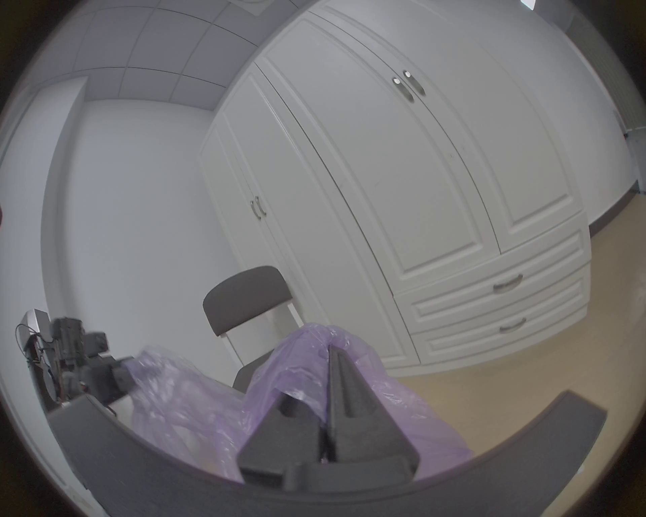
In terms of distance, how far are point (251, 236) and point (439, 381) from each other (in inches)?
45.25

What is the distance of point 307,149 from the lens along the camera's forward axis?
612 mm

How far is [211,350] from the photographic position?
894mm

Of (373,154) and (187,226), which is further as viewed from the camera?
(187,226)

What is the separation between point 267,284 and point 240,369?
39.5 centimetres

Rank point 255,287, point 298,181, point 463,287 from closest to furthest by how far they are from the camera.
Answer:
point 463,287, point 298,181, point 255,287

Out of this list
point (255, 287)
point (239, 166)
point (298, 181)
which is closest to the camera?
point (298, 181)

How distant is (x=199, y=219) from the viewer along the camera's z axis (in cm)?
105.7

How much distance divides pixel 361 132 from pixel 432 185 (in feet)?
0.95

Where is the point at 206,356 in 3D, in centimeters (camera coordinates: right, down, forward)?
(-71.4, 59.5, 85.4)

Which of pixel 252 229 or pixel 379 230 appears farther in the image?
pixel 252 229

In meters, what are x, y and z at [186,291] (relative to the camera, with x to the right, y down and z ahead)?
(-0.843, 0.201, 0.893)

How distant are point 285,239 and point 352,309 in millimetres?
433

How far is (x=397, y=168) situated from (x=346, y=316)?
617mm

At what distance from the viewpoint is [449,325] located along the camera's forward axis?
1.760 feet

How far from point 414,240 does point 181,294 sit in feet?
4.07

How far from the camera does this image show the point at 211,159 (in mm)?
923

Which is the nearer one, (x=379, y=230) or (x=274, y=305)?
(x=379, y=230)

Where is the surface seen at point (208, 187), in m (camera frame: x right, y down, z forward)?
(-0.789, -0.491, 1.016)

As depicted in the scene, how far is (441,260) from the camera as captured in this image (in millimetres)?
503

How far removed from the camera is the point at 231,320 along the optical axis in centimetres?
67.3

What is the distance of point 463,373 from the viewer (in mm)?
523

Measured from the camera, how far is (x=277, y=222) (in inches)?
31.13
